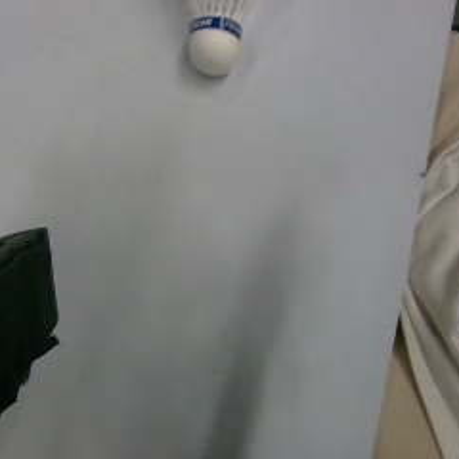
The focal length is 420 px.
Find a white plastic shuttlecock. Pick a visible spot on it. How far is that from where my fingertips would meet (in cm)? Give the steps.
Where the fingertips would meet: at (255, 257), depth ≈ 11.4 cm
White plastic shuttlecock: at (215, 35), depth ≈ 19.7 cm
Ahead = object depth − fingertip depth = 19.7 − 11.4 = 8.3 cm
Right of the fingertips ≈ -1.2 cm
Down from the fingertips ≈ -10.0 cm
Total distance = √(ahead² + right² + down²) = √(8.3² + (-1.2)² + (-10.0)²) = 13.1 cm
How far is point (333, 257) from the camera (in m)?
0.20
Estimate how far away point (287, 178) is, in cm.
20.6
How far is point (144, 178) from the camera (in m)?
0.20
